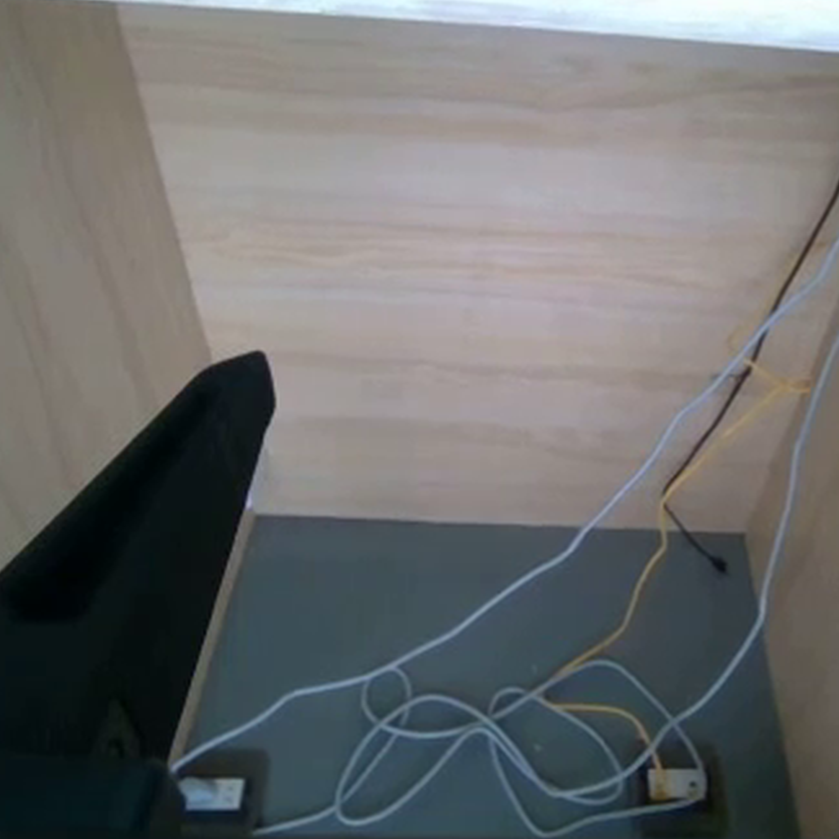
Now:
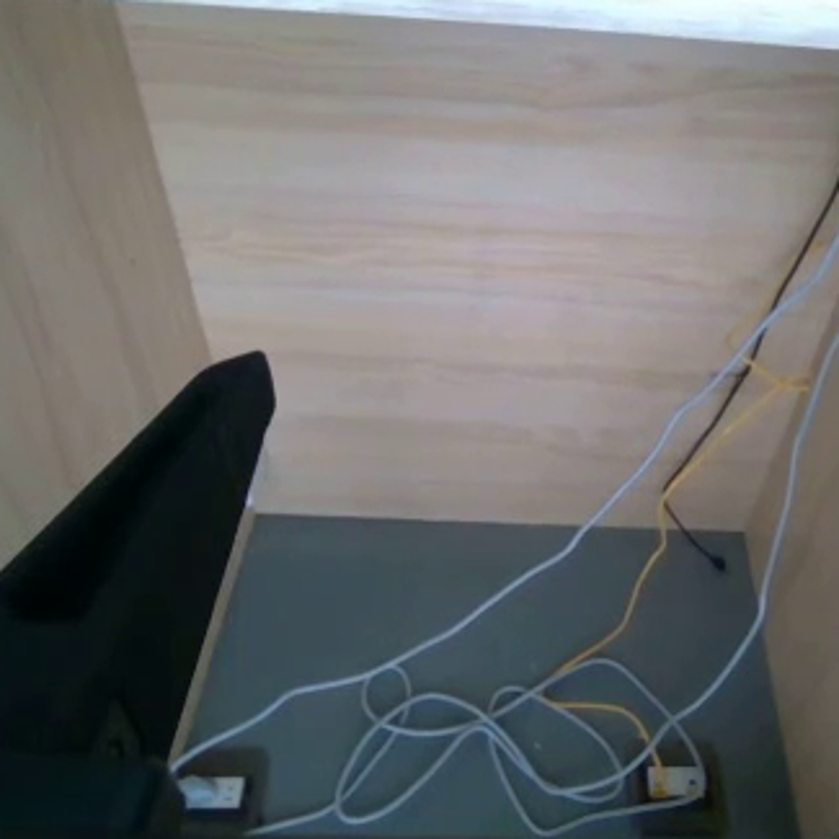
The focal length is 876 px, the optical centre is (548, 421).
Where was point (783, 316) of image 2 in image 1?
[784, 317]
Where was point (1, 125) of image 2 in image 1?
[0, 126]
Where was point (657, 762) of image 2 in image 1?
[657, 764]
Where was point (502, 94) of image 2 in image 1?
[502, 95]
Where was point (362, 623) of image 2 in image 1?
[362, 624]
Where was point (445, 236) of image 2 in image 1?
[445, 237]
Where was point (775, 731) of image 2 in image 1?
[776, 733]
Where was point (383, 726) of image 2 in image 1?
[383, 728]
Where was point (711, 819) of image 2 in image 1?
[711, 821]
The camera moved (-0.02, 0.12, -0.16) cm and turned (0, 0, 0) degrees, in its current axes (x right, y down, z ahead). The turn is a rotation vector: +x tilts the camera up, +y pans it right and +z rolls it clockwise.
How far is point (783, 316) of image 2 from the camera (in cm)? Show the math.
In image 1: (784, 317)
Lens distortion: small
Without the rotation = (784, 317) rotated by (0, 0, 0) degrees = (784, 317)
Disparity in x = 784 - 783 = 1 px, too small to triangulate
Depth: about 100.7 cm
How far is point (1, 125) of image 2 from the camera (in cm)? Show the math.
In image 1: (0, 126)
Lens distortion: small
Without the rotation = (0, 126) rotated by (0, 0, 0) degrees = (0, 126)
Disparity in x = 0 - 1 = -1 px, too small to triangulate
Depth: about 62.0 cm
